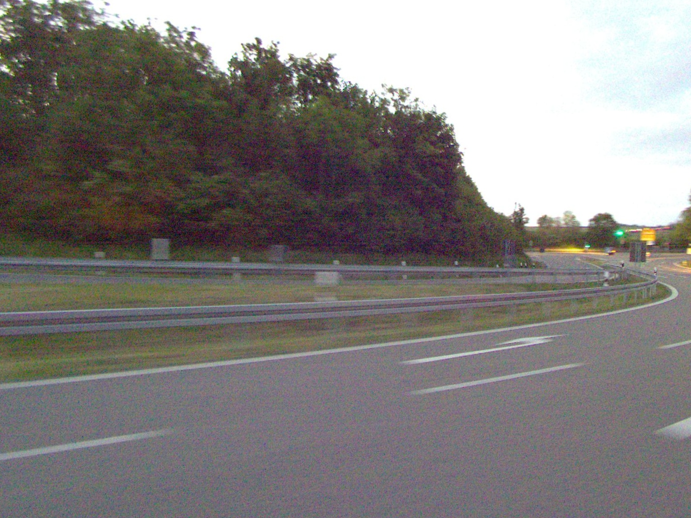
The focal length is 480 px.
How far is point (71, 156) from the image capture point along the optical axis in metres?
24.2

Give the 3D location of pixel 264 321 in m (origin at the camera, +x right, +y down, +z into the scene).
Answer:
(-1.42, 1.07, 8.65)

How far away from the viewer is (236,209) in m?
26.9

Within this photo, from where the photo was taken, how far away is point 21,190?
2441 cm

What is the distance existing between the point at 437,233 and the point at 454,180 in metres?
4.33

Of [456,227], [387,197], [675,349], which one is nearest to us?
[675,349]

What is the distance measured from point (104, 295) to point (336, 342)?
17.7 ft

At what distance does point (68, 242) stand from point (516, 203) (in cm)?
6699

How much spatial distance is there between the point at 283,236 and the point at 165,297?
16977 mm

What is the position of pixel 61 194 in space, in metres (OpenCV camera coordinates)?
(-13.63, -3.00, 24.47)

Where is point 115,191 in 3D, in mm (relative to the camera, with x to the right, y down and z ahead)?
(-10988, -3096, 24049)

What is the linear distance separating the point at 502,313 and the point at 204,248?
16645 mm

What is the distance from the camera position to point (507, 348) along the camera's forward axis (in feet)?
28.5

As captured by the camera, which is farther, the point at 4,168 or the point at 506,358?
the point at 4,168

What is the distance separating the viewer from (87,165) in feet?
79.5

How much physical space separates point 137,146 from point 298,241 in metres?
10.4

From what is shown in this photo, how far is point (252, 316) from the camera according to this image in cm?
861

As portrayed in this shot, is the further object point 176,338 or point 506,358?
point 176,338

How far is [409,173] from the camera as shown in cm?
3624

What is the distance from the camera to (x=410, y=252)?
109 feet

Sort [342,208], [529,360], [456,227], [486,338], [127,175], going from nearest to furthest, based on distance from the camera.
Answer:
[529,360]
[486,338]
[127,175]
[342,208]
[456,227]

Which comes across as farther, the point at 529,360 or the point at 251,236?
the point at 251,236

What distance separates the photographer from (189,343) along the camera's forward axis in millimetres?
9730
